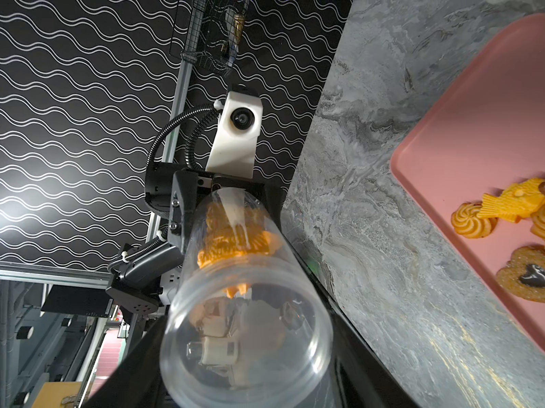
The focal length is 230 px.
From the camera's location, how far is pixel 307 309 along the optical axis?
8.0 cm

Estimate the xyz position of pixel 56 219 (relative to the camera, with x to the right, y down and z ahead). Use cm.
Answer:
(-61.3, 4.2, 58.6)

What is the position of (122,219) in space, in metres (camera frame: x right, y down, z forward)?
(-0.456, 0.044, 0.650)

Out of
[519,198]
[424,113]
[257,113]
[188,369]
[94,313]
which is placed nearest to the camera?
[188,369]

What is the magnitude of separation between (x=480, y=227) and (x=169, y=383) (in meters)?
0.351

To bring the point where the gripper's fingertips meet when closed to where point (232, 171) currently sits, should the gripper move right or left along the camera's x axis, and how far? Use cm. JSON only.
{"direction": "left", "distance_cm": 3.2}

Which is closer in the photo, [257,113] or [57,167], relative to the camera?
[257,113]

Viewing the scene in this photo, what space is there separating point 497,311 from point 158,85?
0.747 m

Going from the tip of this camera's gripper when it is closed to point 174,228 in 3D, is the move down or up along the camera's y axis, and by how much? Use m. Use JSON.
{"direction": "up", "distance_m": 0.029}

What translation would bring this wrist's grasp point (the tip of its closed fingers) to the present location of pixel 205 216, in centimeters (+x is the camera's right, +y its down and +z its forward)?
(-3.5, -4.1, 5.1)

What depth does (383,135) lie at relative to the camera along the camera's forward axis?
45.9cm

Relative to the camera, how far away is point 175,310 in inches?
2.81

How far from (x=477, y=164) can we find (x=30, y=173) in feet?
3.005

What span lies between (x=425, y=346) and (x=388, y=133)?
32.2cm

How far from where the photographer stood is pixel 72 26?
48.0 centimetres

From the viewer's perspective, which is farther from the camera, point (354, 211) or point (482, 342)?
point (354, 211)

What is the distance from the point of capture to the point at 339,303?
47.5 cm

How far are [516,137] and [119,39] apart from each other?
0.759 m

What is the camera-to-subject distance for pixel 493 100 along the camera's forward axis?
31.2cm

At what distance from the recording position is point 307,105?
0.759 meters

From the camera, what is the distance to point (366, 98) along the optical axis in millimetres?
521

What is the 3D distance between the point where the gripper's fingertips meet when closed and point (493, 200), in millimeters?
316

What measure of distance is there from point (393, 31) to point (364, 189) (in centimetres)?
30.6

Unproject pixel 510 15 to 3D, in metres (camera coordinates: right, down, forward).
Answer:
(0.299, -0.223, 0.318)

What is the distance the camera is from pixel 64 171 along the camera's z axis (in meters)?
0.560

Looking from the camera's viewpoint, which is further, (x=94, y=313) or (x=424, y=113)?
(x=94, y=313)

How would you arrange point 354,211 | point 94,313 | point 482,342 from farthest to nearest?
point 94,313, point 354,211, point 482,342
